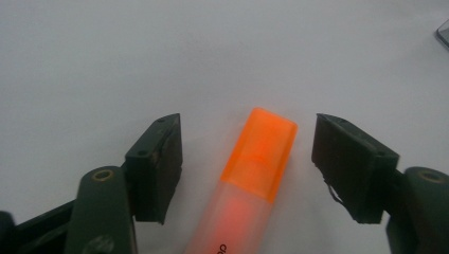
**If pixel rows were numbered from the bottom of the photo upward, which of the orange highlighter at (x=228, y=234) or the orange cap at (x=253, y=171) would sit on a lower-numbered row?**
the orange highlighter

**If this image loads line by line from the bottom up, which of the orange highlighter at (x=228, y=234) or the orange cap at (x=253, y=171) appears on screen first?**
the orange highlighter

